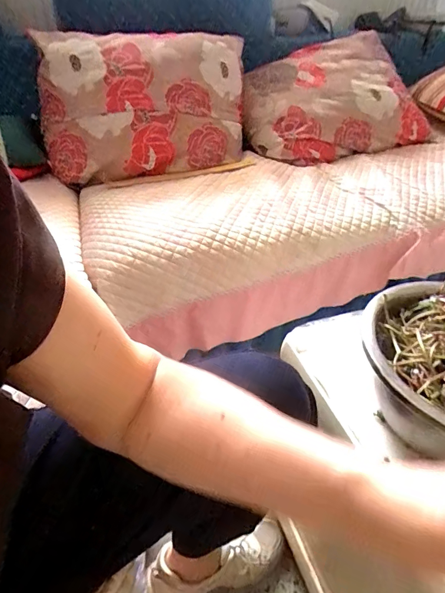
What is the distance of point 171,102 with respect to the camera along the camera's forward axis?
1150 millimetres

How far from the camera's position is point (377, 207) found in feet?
3.355

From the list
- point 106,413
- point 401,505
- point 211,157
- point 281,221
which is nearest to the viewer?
point 401,505

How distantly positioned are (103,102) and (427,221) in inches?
36.81

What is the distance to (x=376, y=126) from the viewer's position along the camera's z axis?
1.397m

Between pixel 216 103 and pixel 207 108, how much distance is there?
41mm

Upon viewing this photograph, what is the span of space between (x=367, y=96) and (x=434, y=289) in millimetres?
1114

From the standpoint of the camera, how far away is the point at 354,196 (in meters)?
1.074

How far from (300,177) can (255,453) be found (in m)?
1.020

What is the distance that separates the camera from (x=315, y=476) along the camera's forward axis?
24.2cm

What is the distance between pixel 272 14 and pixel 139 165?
84.3cm

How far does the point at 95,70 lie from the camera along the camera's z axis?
1.110 meters

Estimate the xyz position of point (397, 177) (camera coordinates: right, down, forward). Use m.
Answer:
(0.519, -0.353, 1.170)

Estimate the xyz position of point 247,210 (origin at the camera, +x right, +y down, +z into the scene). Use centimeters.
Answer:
(6.4, -21.8, 100.4)

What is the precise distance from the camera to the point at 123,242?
87.9 cm

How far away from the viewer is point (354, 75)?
1.349 m

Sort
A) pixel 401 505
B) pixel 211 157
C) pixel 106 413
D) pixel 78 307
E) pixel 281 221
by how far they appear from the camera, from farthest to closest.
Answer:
1. pixel 211 157
2. pixel 281 221
3. pixel 106 413
4. pixel 78 307
5. pixel 401 505

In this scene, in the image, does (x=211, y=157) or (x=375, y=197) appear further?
(x=211, y=157)

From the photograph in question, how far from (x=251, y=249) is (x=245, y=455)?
66.4 cm

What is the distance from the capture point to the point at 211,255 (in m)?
0.874

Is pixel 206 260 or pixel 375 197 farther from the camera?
pixel 375 197

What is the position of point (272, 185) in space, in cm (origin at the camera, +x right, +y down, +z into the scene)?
(14.4, -31.9, 112.9)

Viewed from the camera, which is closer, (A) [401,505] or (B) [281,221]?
(A) [401,505]
